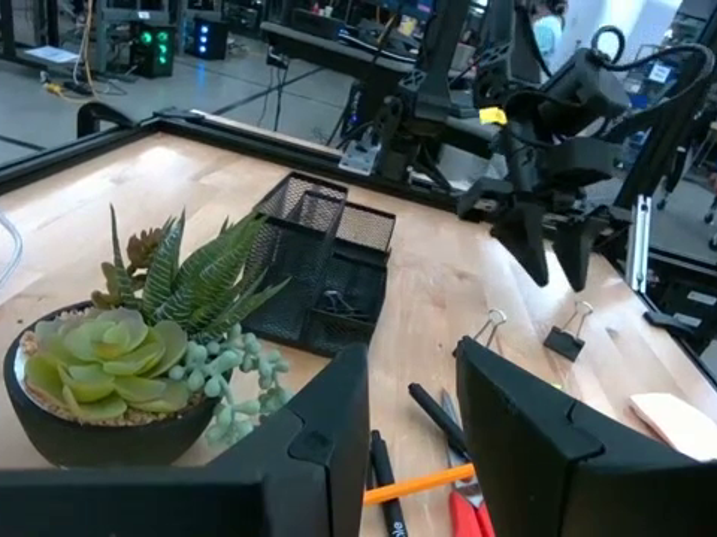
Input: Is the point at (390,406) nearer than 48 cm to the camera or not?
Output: Yes
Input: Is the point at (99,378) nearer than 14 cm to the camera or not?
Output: No
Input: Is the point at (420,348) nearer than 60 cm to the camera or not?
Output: Yes
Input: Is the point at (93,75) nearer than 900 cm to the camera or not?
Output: Yes
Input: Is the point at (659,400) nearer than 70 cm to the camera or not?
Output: Yes
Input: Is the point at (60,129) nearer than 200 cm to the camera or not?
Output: No
